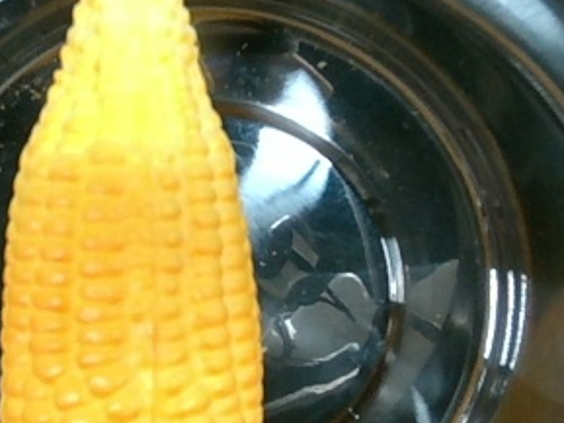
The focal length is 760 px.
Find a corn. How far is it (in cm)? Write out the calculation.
Position in the image: (131, 386)
Edges: (2, 301), (256, 301)
Span in pixels = 256 - 2 = 254 px
Physical span ≈ 4.2 cm
Distance from the camera = focal length * physical span / span in pixels = 760 * 4.2 / 254 = 12.6 cm
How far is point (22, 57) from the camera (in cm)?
18.6
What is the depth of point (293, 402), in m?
0.246
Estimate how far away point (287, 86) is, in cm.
22.7
